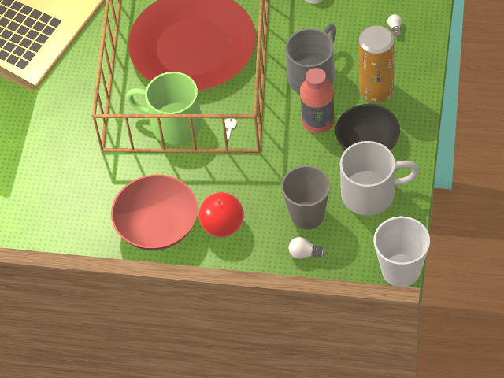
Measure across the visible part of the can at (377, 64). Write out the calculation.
Actual size ~ 5.1 cm
Opposite edges: (359, 64), (393, 64)
Size in pixels = 393 - 359 = 34 px
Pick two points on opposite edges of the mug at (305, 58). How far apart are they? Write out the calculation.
Actual size ~ 7.1 cm
Opposite edges: (287, 60), (333, 57)
Size in pixels = sqrt((333 - 287)**2 + (60 - 57)**2) = 46 px
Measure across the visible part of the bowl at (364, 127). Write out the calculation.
Actual size ~ 9.7 cm
Opposite edges: (335, 127), (399, 127)
Size in pixels = 399 - 335 = 64 px
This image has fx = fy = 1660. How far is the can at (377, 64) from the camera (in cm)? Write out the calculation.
Distance from the camera = focal length * actual size / size in pixels = 1660 * 5.1 / 34 = 249.0 cm
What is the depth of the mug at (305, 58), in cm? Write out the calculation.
Distance from the camera = focal length * actual size / size in pixels = 1660 * 7.1 / 46 = 256.2 cm
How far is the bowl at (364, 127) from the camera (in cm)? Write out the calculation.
Distance from the camera = focal length * actual size / size in pixels = 1660 * 9.7 / 64 = 251.6 cm
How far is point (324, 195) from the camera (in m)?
2.453
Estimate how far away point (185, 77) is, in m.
2.543
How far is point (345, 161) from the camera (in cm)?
246.3
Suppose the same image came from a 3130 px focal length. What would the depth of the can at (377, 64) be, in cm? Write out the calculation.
Distance from the camera = focal length * actual size / size in pixels = 3130 * 5.1 / 34 = 469.5 cm
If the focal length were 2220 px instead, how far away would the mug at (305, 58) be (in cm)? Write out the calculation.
Distance from the camera = focal length * actual size / size in pixels = 2220 * 7.1 / 46 = 342.7 cm
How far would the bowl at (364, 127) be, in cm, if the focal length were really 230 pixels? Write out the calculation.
Distance from the camera = focal length * actual size / size in pixels = 230 * 9.7 / 64 = 34.9 cm
